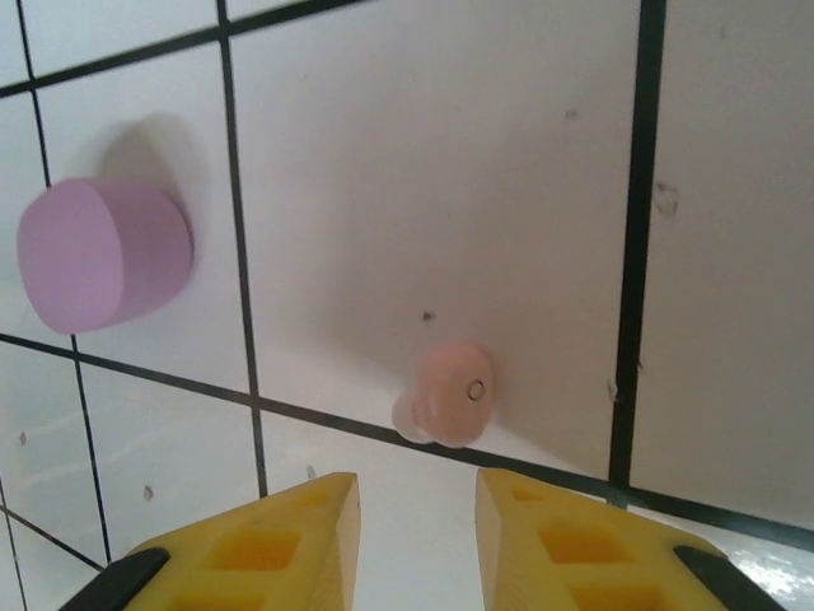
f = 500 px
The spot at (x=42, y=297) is 0.024 meters above the floor.
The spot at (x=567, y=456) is 0.000 meters above the floor.
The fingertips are 0.023 meters off the floor.
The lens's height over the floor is 0.096 meters.
